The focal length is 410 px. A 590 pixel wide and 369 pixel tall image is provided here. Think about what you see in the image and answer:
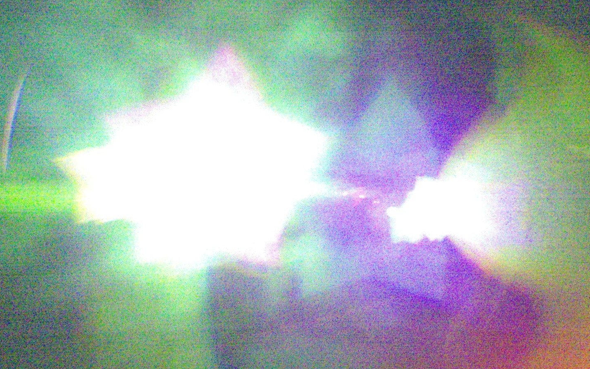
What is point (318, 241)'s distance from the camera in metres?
10.5

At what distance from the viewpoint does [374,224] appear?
14160mm

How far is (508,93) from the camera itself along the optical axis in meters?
39.8

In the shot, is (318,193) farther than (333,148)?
No

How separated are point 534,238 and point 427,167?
29146 mm

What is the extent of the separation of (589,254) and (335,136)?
112 feet

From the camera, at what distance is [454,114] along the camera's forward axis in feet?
143

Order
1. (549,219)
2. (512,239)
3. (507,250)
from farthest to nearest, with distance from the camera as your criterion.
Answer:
(549,219), (512,239), (507,250)

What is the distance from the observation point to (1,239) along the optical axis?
342 inches

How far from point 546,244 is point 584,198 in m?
22.3

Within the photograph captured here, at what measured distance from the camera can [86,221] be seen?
33.9 feet

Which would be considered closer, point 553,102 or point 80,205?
point 80,205

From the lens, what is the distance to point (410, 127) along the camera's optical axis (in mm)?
42032

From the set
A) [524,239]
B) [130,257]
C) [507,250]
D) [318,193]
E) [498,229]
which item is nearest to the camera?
[130,257]

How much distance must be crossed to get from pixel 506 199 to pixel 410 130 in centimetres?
1909

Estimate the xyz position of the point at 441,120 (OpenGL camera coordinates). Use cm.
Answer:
(1441, 601, -3893)

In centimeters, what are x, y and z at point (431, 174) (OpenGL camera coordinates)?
(1246, 88, -3628)

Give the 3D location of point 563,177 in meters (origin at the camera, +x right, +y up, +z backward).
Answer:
(21.78, 0.54, -31.44)

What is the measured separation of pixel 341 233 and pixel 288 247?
2867mm

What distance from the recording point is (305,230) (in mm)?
12215

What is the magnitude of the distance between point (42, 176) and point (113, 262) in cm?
2659

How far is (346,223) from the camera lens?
44.9 ft

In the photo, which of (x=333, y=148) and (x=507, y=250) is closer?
(x=507, y=250)
